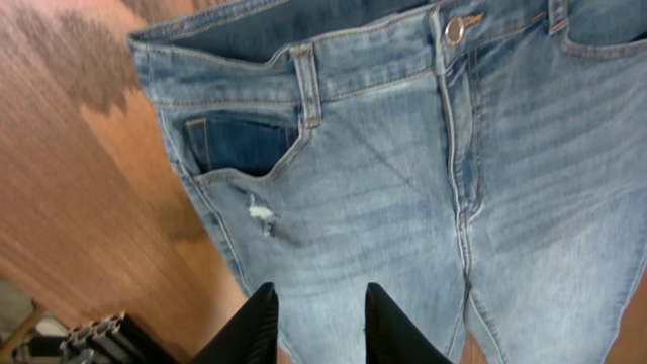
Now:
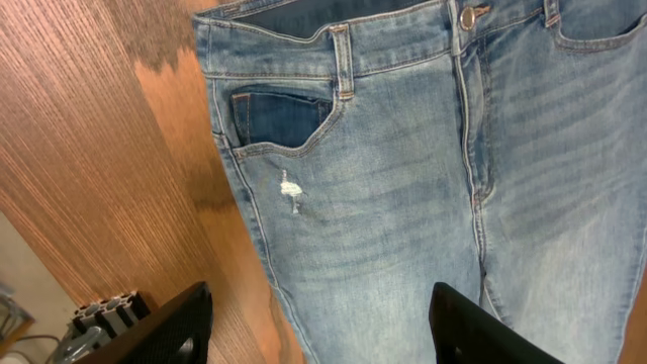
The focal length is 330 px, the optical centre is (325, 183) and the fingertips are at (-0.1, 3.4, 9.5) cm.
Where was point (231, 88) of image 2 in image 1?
[182, 118]
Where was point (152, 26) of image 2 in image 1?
[90, 68]
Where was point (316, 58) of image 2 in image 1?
[277, 82]
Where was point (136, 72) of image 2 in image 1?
[83, 116]
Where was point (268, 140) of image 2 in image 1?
[231, 165]
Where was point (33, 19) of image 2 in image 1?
out of view
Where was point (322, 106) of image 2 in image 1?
[289, 130]
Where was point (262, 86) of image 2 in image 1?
[217, 113]
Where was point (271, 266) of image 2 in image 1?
[245, 283]
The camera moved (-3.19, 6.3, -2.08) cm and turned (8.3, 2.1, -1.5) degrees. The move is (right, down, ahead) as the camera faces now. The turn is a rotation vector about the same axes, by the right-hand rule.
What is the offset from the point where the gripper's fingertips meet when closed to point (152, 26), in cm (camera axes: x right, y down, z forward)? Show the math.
Same point in image 1: (90, 68)
Lens distortion: small
With the camera's turn undone = (90, 68) rotated by (-8.3, -2.1, 1.5) degrees = (84, 111)
Parallax in y = 111 - 26 = 85 px
Pixels from centre = 111 - 183 = -72 px
Depth = (focal length * move down - pixels from centre * move ahead) / parallax = (330 * 6.3 - (-72) * (-2.08)) / 85 = (2079 - 149.76) / 85 = 1929.24 / 85 = 22.7 cm
Right of the camera ≈ -12.1 cm
Down from the camera ≈ -10.9 cm
From the fingertips = (right, down, depth) - fingertips = (-12.1, -10.9, 22.7) - (-0.1, 3.4, 9.5) = (-12.0, -14.3, 13.2) cm
Between the fingers? no
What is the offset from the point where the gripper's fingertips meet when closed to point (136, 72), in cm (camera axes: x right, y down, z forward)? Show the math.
Same point in image 1: (83, 116)
Lens distortion: small
With the camera's turn undone = (83, 116) rotated by (-8.3, -2.1, 1.5) degrees = (70, 157)
Parallax in y = 157 - 72 = 85 px
Pixels from centre = 157 - 183 = -26 px
Depth = (focal length * move down - pixels from centre * move ahead) / parallax = (330 * 6.3 - (-26) * (-2.08)) / 85 = (2079 - 54.08) / 85 = 2024.92 / 85 = 23.8 cm
Right of the camera = (x - centre x) * depth / focal length = (136 - 325) * 23.8 / 330 = -13.6 cm
Down from the camera = (y - centre y) * depth / focal length = (72 - 183) * 23.8 / 330 = -8.0 cm
From the fingertips = (right, down, depth) - fingertips = (-13.6, -8.0, 23.8) - (-0.1, 3.4, 9.5) = (-13.5, -11.4, 14.3) cm
Between the fingers? no
